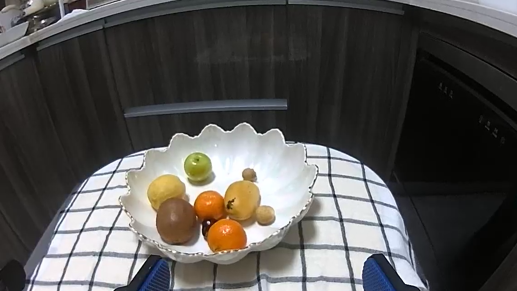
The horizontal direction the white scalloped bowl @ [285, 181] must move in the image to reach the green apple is left.
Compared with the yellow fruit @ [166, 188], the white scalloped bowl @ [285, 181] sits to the right in the photo.
